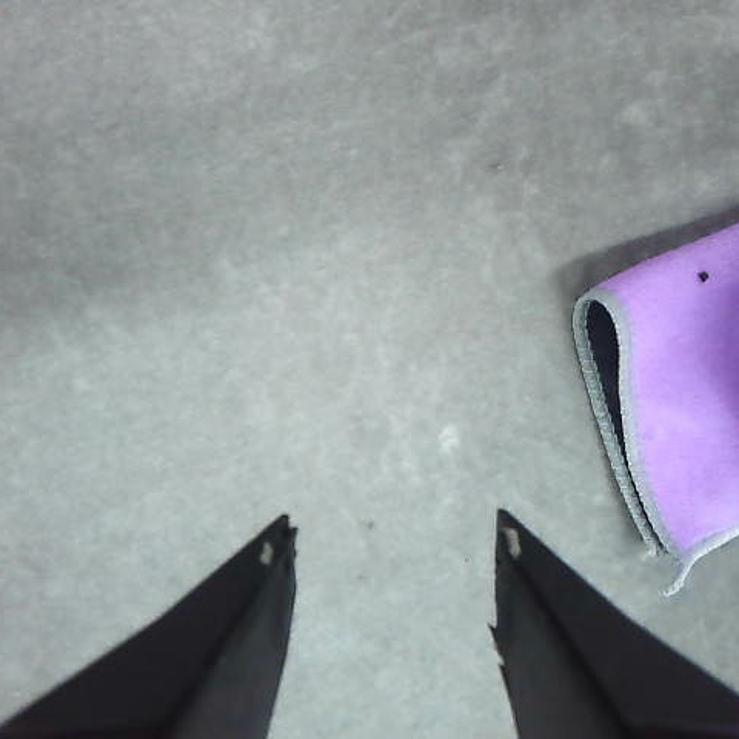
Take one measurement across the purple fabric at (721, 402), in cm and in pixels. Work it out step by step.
Real size ≈ 12.7 cm
Edges: (721, 231), (721, 542)
Size in the image = 542 - 231 = 311 px
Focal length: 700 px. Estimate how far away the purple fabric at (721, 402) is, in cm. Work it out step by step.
Distance from the camera = focal length · real size / size in the image = 700 · 12.7 / 311 = 28.6 cm
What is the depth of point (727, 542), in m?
0.304
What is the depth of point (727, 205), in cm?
28.9
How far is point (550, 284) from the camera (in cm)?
27.3
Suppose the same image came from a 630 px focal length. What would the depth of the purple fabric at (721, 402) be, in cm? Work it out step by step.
Distance from the camera = focal length · real size / size in the image = 630 · 12.7 / 311 = 25.7 cm
